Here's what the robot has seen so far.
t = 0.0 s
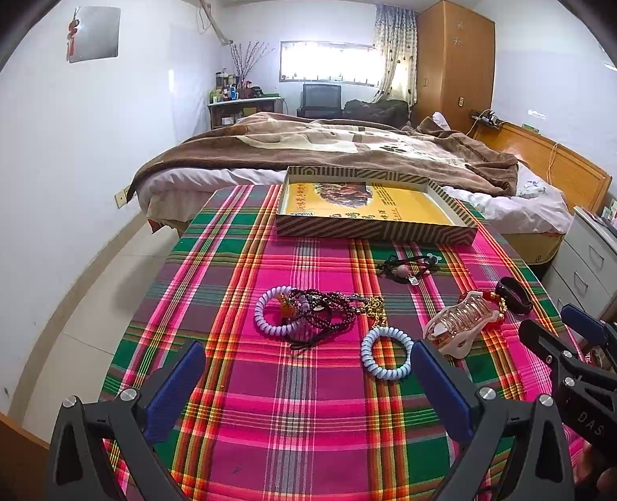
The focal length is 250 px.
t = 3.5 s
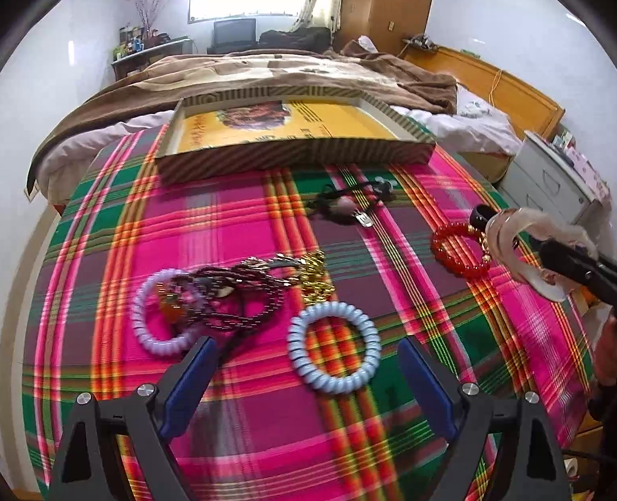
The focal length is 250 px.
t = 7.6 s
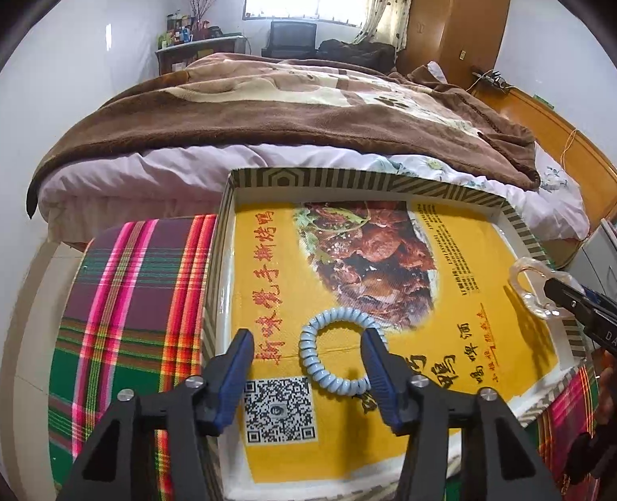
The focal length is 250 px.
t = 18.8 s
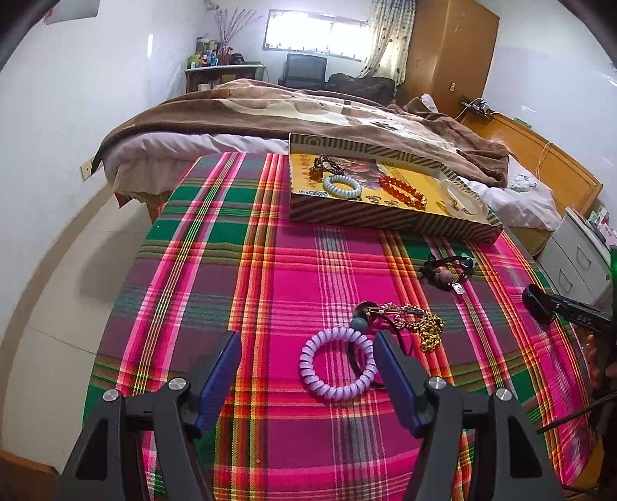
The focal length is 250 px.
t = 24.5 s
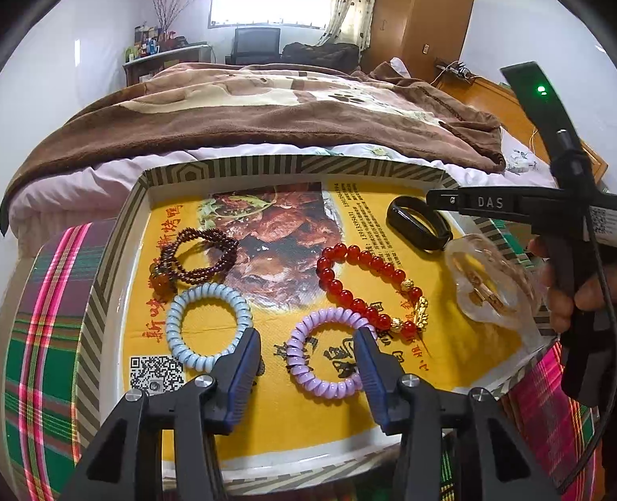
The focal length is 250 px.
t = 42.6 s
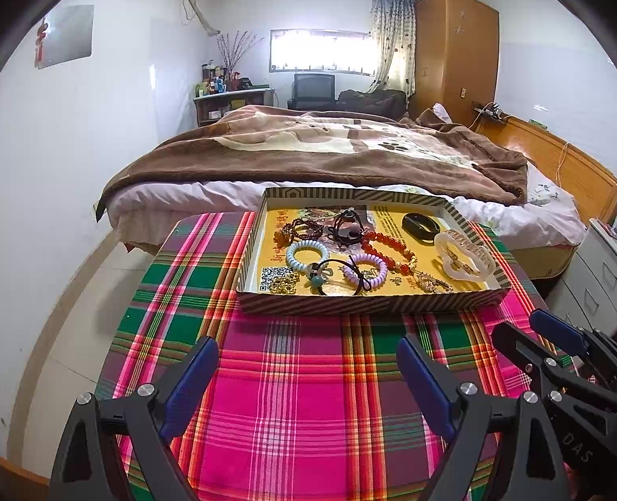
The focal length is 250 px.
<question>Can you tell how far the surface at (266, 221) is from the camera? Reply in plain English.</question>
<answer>Along the camera's viewing axis, the surface at (266, 221) is 377 mm out.</answer>
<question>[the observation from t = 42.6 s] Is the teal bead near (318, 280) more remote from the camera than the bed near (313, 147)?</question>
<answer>no</answer>
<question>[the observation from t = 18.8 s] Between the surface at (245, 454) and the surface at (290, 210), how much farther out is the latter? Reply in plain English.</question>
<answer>Relative to the surface at (245, 454), the surface at (290, 210) is further back by 157 mm.</answer>
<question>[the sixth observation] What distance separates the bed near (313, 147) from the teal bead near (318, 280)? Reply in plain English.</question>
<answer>In the real scene, the bed near (313, 147) and the teal bead near (318, 280) are separated by 729 mm, point to point.</answer>
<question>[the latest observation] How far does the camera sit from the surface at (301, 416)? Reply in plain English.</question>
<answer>Seen from the camera, the surface at (301, 416) lies at a depth of 163 mm.</answer>
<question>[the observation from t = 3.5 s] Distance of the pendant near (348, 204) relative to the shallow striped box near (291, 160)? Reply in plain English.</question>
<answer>From the shallow striped box near (291, 160) to the pendant near (348, 204) it is 83 mm.</answer>
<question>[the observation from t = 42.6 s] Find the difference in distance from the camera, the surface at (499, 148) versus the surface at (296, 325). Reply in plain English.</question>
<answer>The depth gap between the surface at (296, 325) and the farther surface at (499, 148) is 807 mm.</answer>
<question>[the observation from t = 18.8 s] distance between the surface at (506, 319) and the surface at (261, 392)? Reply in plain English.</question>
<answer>The actual distance between the surface at (506, 319) and the surface at (261, 392) is close to 264 mm.</answer>
